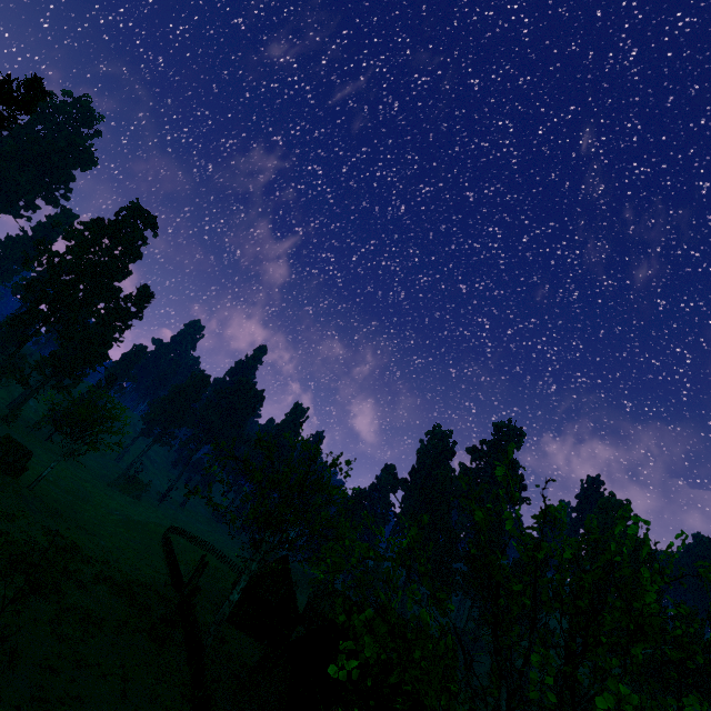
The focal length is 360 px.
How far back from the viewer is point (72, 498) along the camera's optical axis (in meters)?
45.5

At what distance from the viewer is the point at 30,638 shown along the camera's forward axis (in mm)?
17688

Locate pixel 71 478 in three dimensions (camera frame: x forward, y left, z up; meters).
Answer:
(54.19, 43.27, -18.71)

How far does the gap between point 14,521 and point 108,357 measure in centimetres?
4721

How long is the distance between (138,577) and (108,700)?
15.9 metres

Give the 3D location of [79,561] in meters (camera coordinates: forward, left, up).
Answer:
(26.73, 20.76, -15.50)

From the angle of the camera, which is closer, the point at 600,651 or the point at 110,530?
the point at 600,651

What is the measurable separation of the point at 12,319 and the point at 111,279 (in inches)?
682

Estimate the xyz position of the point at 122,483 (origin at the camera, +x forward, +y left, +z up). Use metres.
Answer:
(70.94, 46.44, -25.60)

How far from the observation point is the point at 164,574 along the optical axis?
37188 mm

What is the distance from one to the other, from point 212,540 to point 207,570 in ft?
82.0

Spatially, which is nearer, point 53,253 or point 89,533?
point 89,533

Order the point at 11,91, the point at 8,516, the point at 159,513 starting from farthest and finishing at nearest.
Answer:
the point at 159,513
the point at 11,91
the point at 8,516

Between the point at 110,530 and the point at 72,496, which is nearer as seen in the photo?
the point at 110,530

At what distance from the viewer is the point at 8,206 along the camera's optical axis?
7756cm

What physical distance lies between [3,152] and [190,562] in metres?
95.9

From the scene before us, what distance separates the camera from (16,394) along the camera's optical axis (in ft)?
261

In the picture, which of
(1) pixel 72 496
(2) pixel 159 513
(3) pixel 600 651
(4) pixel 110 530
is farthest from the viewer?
(2) pixel 159 513

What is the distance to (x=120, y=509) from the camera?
54094 millimetres

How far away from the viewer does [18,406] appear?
60.1 meters

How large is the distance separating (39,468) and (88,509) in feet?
28.7

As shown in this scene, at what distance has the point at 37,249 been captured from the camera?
60.4 metres

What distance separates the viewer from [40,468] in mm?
46844
